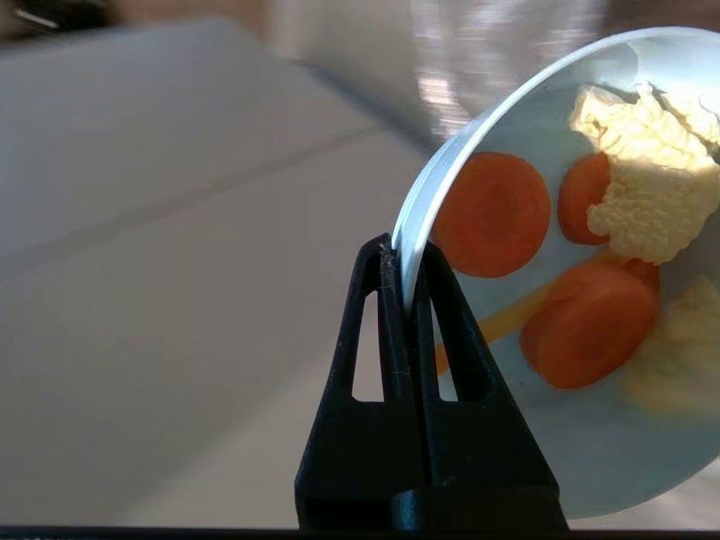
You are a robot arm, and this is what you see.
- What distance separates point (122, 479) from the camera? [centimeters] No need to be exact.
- around 26 centimeters
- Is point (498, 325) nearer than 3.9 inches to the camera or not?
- no
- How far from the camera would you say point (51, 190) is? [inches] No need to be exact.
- around 16 inches
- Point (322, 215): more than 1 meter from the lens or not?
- no
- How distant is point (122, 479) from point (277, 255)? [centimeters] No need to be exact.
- around 20 centimeters
